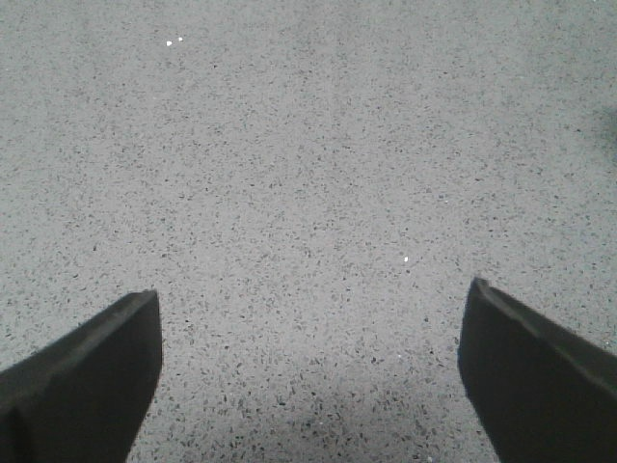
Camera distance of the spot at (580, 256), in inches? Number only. 12.1
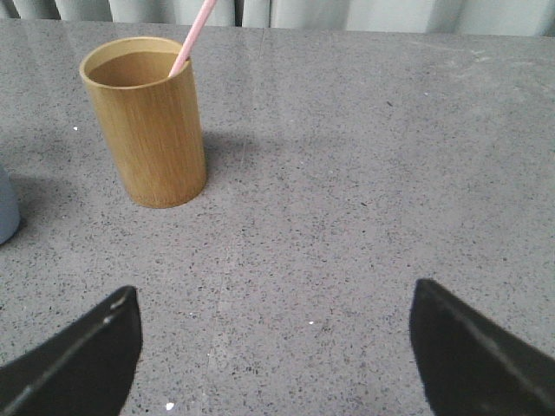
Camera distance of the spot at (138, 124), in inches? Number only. 12.6
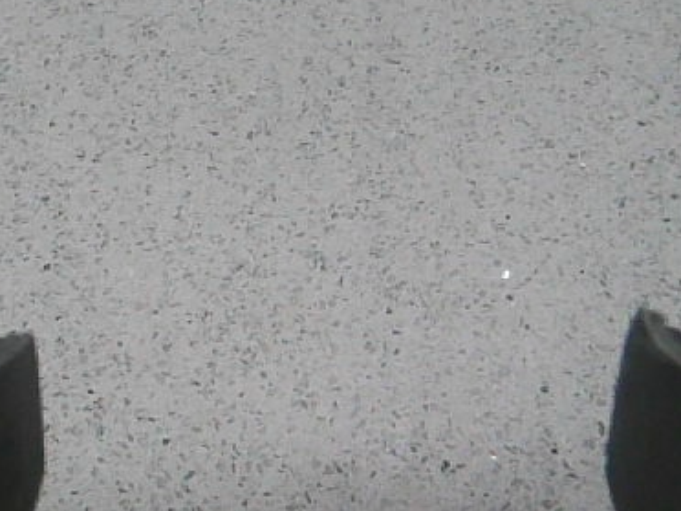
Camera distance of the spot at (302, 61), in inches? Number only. 14.3
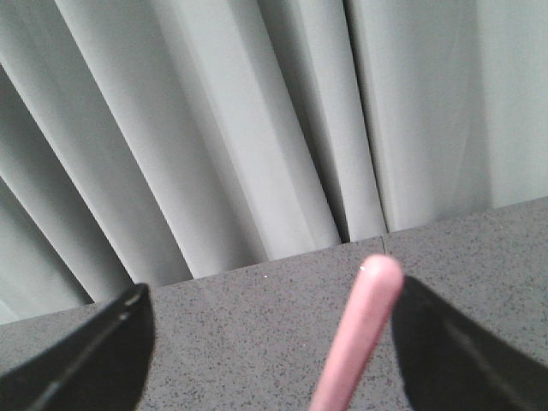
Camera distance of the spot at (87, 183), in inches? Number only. 19.1
